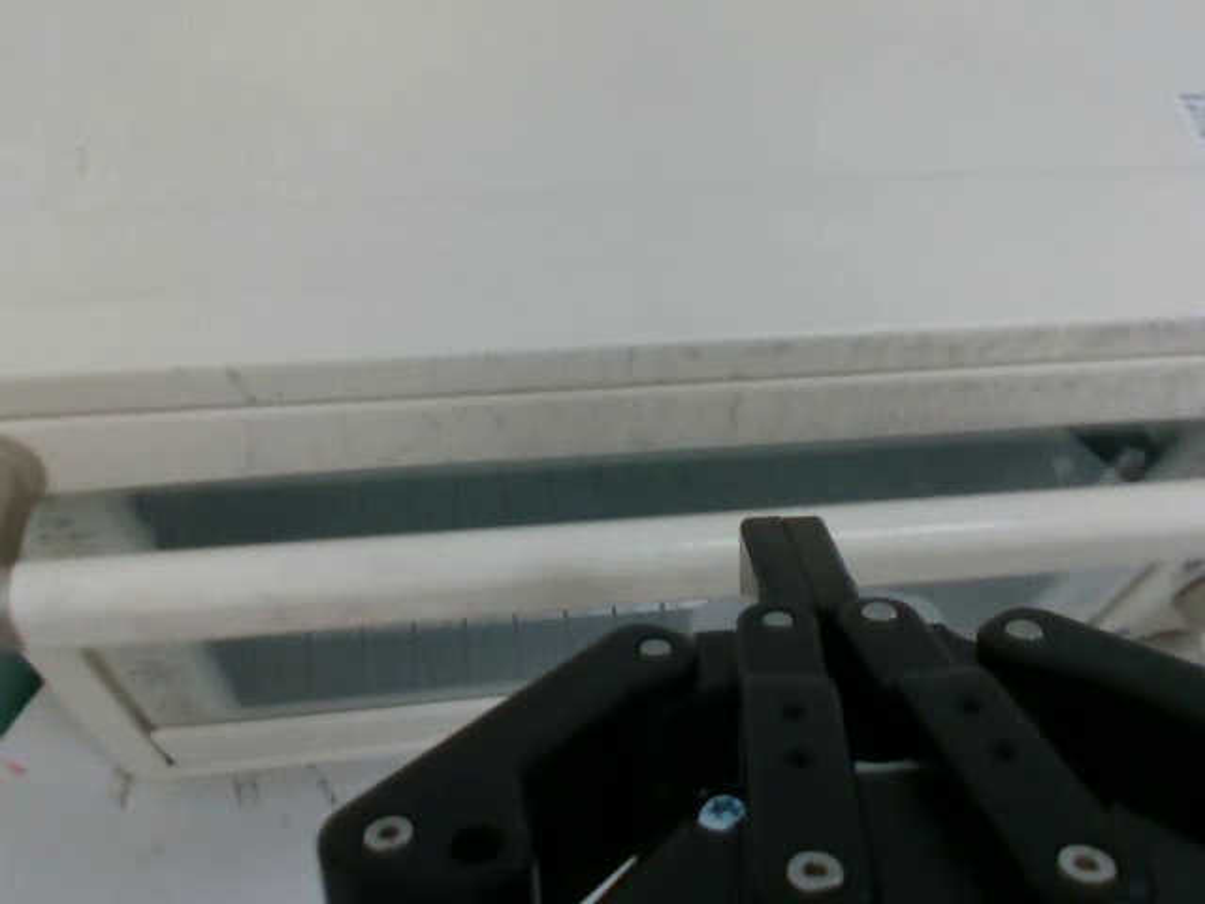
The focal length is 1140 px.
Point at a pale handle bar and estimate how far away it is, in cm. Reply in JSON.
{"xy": [473, 567], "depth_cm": 25.7}
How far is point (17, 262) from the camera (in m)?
0.275
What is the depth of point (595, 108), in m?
0.315
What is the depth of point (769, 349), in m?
0.276
